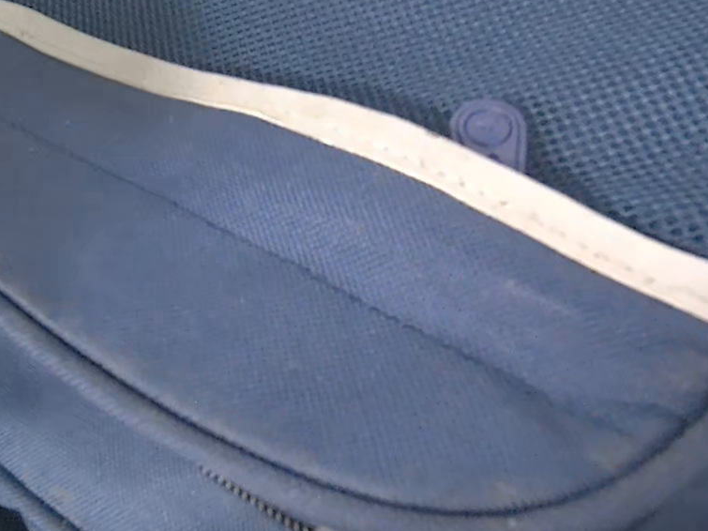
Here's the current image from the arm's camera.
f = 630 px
- point (487, 477) range from camera: 0.10 m
- point (5, 303) range from camera: 0.12 m
- point (269, 155) range from camera: 0.13 m
- point (483, 186) range from camera: 0.12 m
- point (510, 447) range from camera: 0.10 m
- point (394, 406) range from camera: 0.10 m
- measured depth of point (217, 207): 0.13 m
- dist point (217, 207) to point (5, 303): 0.04 m
